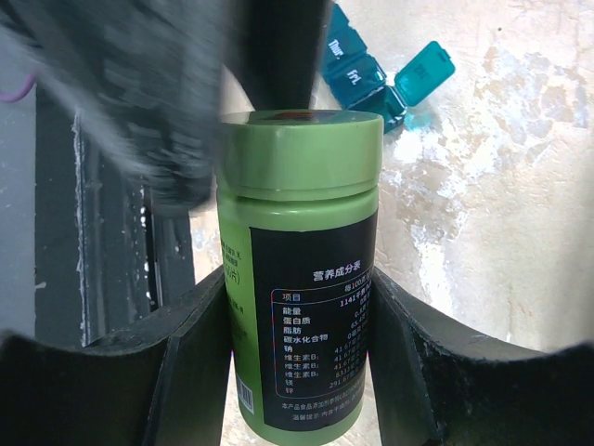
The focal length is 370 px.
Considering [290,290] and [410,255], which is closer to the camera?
[290,290]

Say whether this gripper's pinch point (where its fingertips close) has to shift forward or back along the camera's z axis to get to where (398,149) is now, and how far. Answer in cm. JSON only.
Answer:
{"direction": "forward", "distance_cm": 13.3}

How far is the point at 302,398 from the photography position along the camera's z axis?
0.370ft

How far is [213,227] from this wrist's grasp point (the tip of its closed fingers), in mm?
174

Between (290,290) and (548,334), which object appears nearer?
(290,290)

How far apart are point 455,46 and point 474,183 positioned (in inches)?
4.41

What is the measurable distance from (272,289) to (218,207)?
0.028 m

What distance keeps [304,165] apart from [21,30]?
56 mm

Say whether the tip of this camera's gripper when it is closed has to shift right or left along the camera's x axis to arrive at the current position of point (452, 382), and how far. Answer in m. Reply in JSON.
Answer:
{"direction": "right", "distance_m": 0.026}

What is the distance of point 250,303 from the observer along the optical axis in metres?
0.105

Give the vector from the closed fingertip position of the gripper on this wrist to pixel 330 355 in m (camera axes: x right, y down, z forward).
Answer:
(0.009, 0.020, -0.040)

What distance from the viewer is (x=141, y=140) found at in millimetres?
63

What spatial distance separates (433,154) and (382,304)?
0.199 meters

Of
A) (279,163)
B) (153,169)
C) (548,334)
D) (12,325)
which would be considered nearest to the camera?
(153,169)

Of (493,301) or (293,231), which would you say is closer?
(293,231)

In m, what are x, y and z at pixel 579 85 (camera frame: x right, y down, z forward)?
(0.200, -0.104, 0.262)

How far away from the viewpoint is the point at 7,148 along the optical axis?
13.90 inches

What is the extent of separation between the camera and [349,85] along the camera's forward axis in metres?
0.275

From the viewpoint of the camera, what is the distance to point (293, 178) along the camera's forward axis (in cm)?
8.7

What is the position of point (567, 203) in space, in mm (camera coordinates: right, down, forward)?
(184, -17, 252)

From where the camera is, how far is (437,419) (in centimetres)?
6.7

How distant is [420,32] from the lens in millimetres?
293

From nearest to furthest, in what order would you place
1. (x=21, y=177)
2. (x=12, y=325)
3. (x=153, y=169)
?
(x=153, y=169)
(x=12, y=325)
(x=21, y=177)

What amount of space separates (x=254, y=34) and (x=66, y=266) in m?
0.292

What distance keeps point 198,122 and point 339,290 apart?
6.0cm

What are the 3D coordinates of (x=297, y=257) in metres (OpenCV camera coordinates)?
(-0.002, 0.008, 0.095)

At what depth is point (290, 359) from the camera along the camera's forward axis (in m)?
0.107
